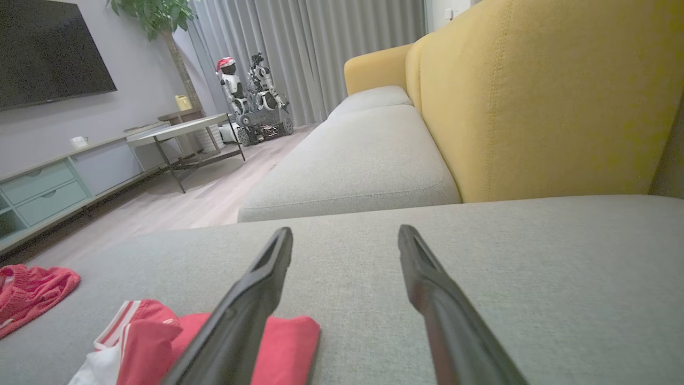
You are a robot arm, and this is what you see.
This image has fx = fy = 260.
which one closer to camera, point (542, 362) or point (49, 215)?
Point (542, 362).
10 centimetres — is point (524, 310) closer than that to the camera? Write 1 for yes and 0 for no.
0
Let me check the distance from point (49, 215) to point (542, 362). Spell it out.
Two hundred fifty-four centimetres.
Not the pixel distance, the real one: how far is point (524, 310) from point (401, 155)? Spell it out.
Fifty-three centimetres.
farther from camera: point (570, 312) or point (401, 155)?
Point (401, 155).
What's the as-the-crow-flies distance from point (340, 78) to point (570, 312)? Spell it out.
Three hundred seventy-one centimetres.
